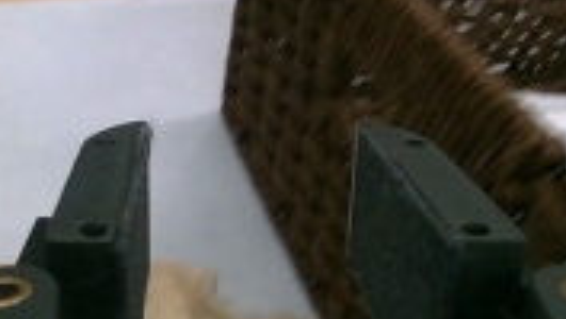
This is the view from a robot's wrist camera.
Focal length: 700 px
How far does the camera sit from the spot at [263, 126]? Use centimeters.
28.2
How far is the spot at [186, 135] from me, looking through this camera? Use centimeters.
31.9
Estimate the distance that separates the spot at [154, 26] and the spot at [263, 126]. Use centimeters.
13.2
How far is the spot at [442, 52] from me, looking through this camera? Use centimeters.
17.2
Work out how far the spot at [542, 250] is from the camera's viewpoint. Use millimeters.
150
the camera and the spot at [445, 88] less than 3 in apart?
no
